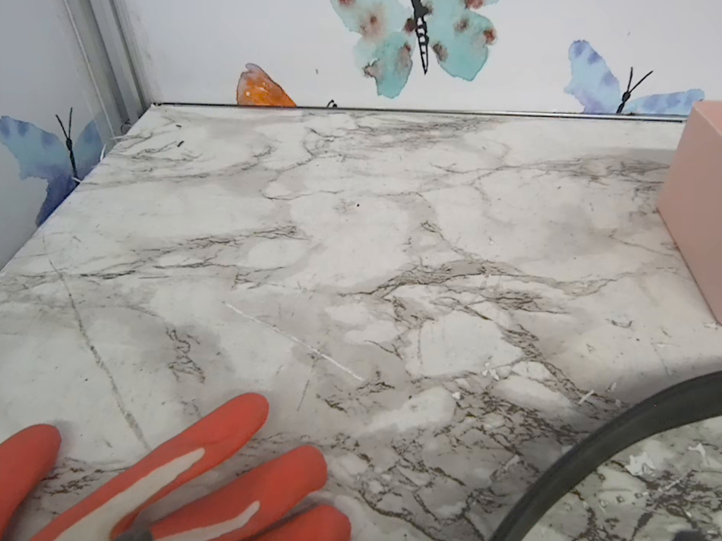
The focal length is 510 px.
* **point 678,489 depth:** 20.1 cm
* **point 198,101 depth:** 50.5 cm
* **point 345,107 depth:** 49.3 cm
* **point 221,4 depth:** 45.2 cm
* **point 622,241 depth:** 31.4 cm
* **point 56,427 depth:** 22.0 cm
